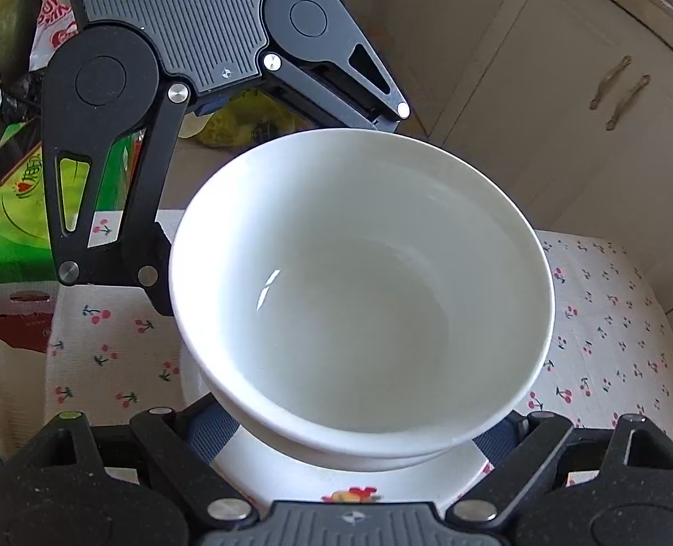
(1) What is the depth value of pixel <217, 70>? Reply in plain English.
Solution: Measured from the camera, pixel <217, 70> is 132 mm away.
(2) How far back from the lens is pixel <596, 96>? Reply in plain English.
Solution: The camera is separated from pixel <596, 96> by 647 mm.
(3) Is pixel <133, 412> further away from the camera than pixel <614, 325>?
Solution: no
(4) From this vantage point, how far off is pixel <383, 410>? Reply in plain English.
Solution: Pixel <383, 410> appears at a camera distance of 121 mm.
(5) Tell me the distance between the camera and pixel <657, 277>. Reply in plain English.
Solution: Pixel <657, 277> is at a depth of 555 mm.
